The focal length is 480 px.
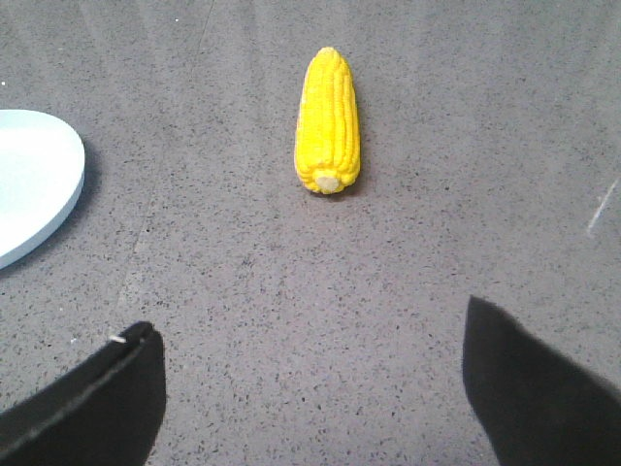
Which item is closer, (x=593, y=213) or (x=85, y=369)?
(x=85, y=369)

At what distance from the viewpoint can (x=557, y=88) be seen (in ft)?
1.507

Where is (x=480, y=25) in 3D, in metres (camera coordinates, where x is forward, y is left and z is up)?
(0.540, -0.194, 0.219)

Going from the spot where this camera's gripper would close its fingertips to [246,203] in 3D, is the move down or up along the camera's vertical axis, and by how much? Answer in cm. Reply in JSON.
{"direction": "up", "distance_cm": 4.6}

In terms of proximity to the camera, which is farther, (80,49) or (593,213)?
(80,49)

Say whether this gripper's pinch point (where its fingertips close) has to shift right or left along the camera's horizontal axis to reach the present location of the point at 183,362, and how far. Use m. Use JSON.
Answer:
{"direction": "left", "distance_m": 0.078}

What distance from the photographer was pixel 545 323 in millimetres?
302

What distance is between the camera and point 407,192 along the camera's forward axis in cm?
37.9

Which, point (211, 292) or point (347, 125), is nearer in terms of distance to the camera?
point (211, 292)

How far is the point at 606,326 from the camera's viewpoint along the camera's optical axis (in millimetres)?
300

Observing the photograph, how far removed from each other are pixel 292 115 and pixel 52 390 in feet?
1.269

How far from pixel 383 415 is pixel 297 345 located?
0.065m

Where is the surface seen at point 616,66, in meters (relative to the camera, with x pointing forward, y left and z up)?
(0.480, -0.309, 0.155)

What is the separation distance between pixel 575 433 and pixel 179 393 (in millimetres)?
247

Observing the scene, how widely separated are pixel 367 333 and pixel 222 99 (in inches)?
10.89

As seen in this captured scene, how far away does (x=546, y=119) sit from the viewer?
0.431 meters

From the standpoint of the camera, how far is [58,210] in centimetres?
35.6

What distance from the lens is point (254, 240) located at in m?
0.352

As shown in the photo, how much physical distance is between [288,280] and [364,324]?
0.060 meters

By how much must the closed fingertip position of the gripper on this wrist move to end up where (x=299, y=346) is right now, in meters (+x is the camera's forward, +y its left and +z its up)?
(0.181, 0.008, -0.045)

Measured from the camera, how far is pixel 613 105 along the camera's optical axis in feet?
1.448

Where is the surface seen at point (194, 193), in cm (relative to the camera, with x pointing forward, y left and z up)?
(38.5, 9.1, 2.3)

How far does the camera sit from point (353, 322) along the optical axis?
12.06 inches

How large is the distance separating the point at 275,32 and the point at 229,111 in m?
0.147

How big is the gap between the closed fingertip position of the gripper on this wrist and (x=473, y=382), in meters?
0.036

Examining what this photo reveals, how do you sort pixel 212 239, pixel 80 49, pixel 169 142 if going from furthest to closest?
pixel 80 49 → pixel 169 142 → pixel 212 239

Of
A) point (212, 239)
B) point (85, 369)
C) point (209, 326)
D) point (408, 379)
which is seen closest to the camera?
point (85, 369)
